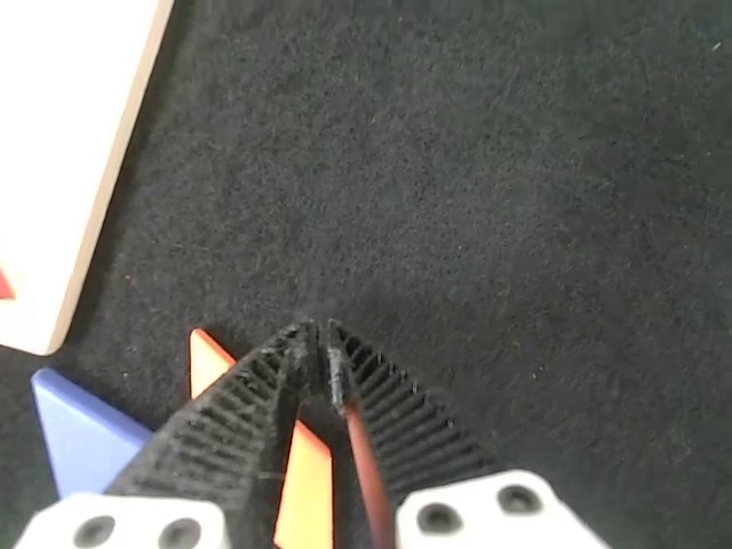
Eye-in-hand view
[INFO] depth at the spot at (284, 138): 5.5 inches
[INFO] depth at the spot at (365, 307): 5.6 inches
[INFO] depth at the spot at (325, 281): 5.6 inches
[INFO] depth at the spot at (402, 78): 5.5 inches
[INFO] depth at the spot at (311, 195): 5.5 inches
